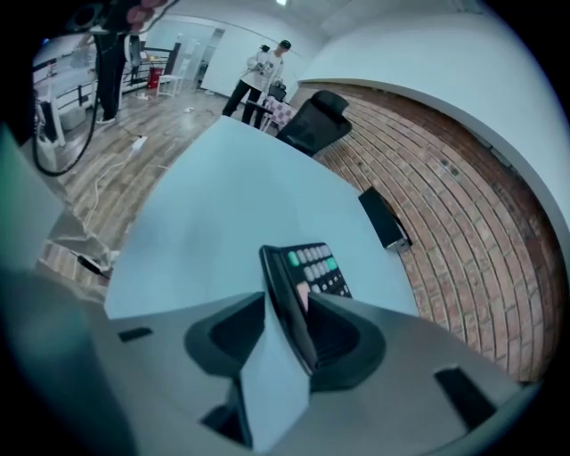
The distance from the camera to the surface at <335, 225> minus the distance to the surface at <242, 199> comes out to ten centimetres.
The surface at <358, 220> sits thirty-eight centimetres from the camera.
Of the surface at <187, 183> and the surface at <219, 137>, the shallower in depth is the surface at <187, 183>.
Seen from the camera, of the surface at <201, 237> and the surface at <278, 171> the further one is the surface at <278, 171>.
